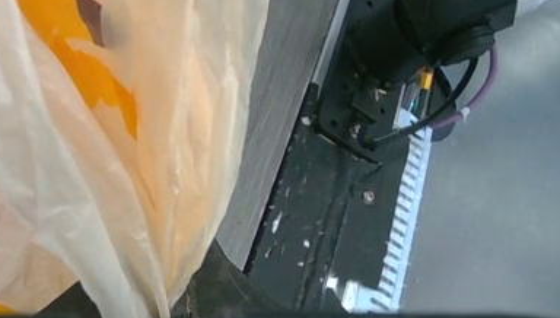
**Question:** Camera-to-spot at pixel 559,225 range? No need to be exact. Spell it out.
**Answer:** sixty-five centimetres

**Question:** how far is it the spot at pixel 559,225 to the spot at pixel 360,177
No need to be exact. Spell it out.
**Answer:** twenty-three centimetres

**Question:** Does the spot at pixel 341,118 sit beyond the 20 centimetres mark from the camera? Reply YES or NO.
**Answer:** YES

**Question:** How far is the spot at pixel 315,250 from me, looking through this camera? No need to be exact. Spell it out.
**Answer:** forty-eight centimetres

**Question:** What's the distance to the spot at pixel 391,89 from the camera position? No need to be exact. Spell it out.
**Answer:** fifty-seven centimetres

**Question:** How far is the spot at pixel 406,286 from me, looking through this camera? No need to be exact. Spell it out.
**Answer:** fifty-two centimetres

